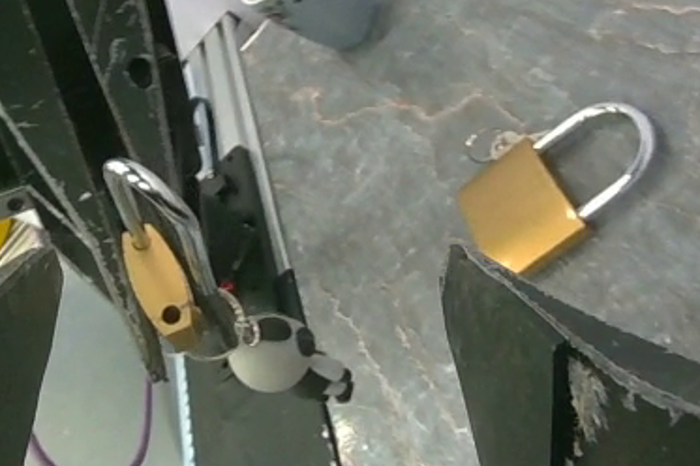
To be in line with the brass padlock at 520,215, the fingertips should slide 0.132 m right.
